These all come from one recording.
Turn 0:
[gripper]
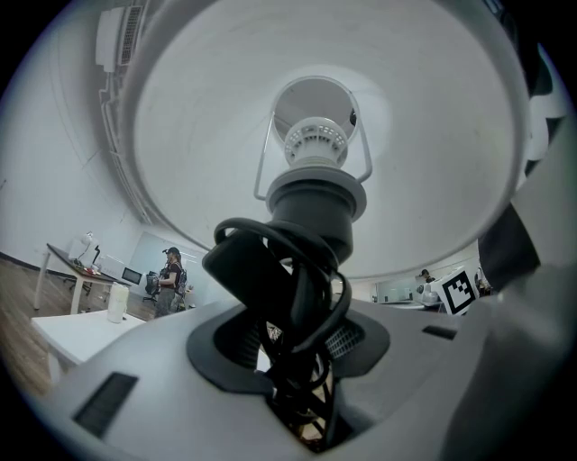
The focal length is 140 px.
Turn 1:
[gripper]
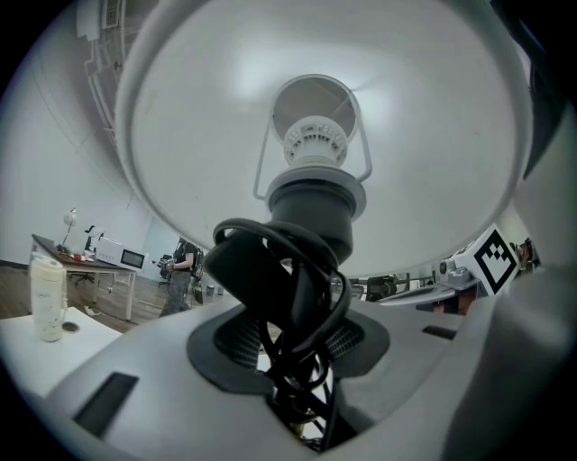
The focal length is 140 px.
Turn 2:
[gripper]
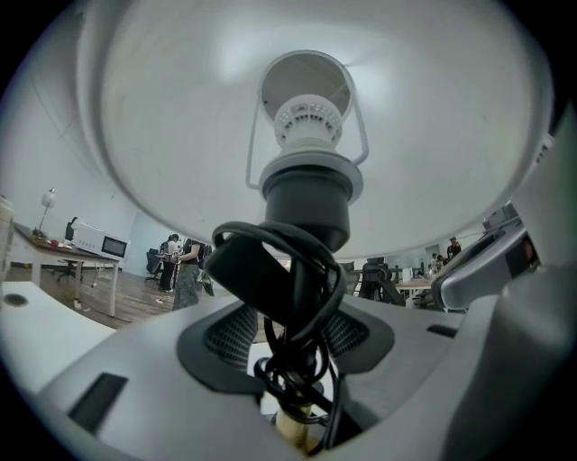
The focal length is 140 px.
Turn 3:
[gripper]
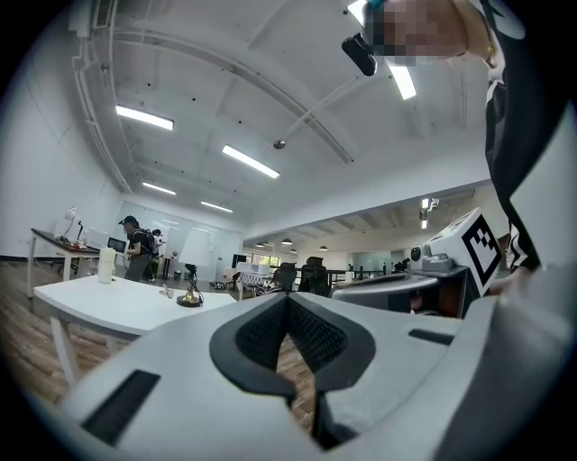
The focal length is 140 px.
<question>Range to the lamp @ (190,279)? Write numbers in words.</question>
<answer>fifty-nine centimetres</answer>
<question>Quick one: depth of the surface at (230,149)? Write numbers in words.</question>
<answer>two hundred three centimetres</answer>
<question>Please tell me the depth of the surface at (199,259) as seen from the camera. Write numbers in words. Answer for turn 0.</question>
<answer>four hundred eighty-one centimetres</answer>
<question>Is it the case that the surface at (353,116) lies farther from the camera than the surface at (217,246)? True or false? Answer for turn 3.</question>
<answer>false</answer>
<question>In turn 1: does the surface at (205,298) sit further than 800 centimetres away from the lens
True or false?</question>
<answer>false</answer>
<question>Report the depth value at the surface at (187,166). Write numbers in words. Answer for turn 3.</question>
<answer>three hundred sixty-two centimetres</answer>
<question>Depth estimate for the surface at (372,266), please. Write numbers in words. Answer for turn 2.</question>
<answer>one hundred fifty-five centimetres</answer>
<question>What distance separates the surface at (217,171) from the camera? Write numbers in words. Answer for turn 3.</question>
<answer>three hundred ninety centimetres</answer>
